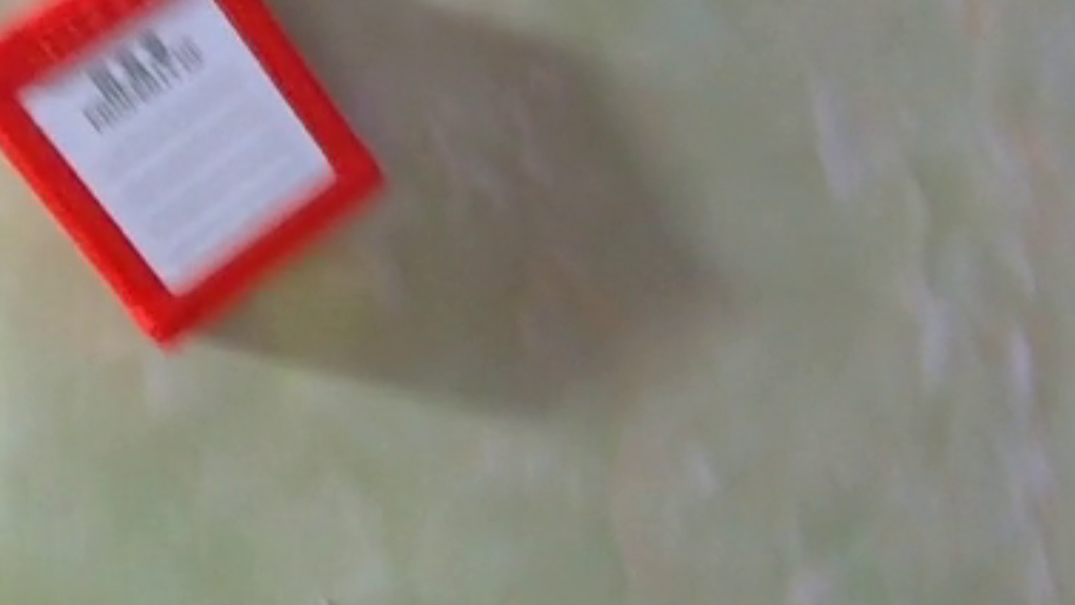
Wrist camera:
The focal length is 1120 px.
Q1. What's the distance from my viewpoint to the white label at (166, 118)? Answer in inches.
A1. I'd estimate 6 inches.

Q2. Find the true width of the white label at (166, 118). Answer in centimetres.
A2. 3 centimetres

